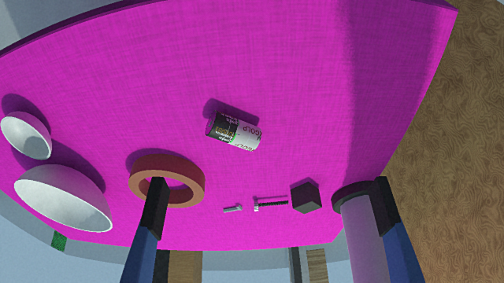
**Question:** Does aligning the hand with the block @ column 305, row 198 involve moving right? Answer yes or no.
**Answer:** Yes.

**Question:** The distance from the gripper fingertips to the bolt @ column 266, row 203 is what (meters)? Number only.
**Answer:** 0.272

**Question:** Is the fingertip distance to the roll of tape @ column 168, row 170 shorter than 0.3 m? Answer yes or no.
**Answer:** Yes.

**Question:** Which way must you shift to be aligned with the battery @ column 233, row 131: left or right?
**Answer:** left

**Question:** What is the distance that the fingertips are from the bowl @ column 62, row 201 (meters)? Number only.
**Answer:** 0.437

